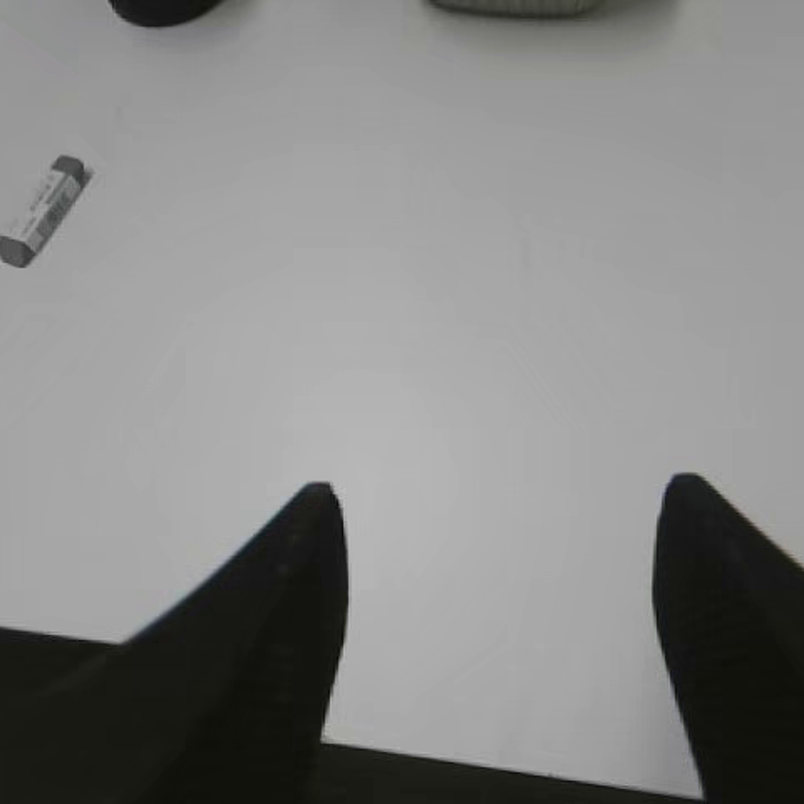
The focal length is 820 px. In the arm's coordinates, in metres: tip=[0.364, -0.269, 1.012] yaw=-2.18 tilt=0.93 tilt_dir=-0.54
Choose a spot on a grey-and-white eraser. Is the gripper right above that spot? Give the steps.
Grey-and-white eraser: at (25, 235)
Going straight down, the gripper lands at: (544, 716)
Error right in the picture ~ -0.254 m
Error up in the picture ~ 0.229 m
Picture right, in the arm's axes = (cos(yaw), sin(yaw)) = (cos(-2.18), sin(-2.18)) = (-0.572, -0.820)
Picture up, in the arm's axes = (-sin(yaw), cos(yaw)) = (0.820, -0.572)
Move = error right * picture right + error up * picture up = -0.254 * (-0.572, -0.820) + 0.229 * (0.820, -0.572) = (0.333, 0.077) m
Goal = tip + move = (0.364, -0.269) + (0.333, 0.077) = (0.697, -0.192) m
Length of the move = sqrt(0.333**2 + 0.077**2) = 0.342 m
Lined up (within 0.02 m)? 0.342 >= 0.02, so no
